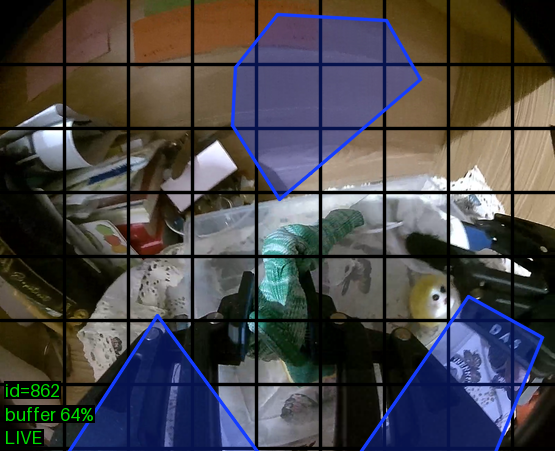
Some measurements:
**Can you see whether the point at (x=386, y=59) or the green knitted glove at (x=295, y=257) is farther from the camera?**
the point at (x=386, y=59)

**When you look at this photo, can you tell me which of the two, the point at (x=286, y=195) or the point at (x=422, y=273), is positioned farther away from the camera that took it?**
the point at (x=286, y=195)

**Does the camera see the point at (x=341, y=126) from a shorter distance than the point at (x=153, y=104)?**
no

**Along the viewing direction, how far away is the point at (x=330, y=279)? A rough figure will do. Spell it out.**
twenty centimetres

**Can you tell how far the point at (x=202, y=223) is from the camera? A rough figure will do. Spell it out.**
sixteen centimetres

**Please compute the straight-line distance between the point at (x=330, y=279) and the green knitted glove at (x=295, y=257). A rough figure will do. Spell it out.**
eleven centimetres

